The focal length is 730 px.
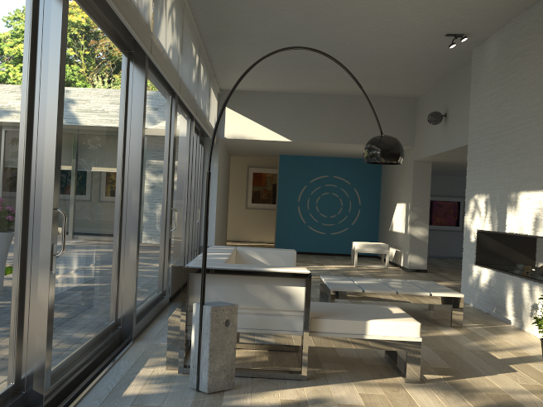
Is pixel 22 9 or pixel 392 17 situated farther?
pixel 392 17

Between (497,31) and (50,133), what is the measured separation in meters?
6.03

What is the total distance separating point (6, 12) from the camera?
3.03 meters

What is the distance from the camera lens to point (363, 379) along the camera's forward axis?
4.53 m

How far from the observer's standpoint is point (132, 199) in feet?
17.3

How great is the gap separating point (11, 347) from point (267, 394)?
1.43 metres

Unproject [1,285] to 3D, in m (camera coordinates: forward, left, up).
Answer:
(3.13, 1.17, -0.36)

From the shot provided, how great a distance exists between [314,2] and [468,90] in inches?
130

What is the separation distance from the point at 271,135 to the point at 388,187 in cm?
357

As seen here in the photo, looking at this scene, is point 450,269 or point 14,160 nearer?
point 14,160

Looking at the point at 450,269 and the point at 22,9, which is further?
the point at 450,269

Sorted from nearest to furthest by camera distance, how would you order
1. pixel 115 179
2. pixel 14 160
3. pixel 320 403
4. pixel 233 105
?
pixel 14 160 < pixel 320 403 < pixel 115 179 < pixel 233 105

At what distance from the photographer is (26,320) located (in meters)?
3.40

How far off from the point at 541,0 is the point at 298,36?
286cm

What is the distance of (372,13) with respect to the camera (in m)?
7.55

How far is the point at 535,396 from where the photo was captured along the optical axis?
4343 millimetres

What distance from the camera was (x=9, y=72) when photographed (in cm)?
311

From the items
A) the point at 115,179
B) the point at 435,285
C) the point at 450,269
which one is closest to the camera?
the point at 115,179

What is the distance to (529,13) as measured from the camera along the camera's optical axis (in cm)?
712

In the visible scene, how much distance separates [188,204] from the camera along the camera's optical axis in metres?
9.04

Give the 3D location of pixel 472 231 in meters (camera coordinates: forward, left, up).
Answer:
(8.65, -2.33, -0.32)

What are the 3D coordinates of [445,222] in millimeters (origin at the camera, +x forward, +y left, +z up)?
(17536, -4109, -440)

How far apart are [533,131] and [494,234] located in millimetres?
1942
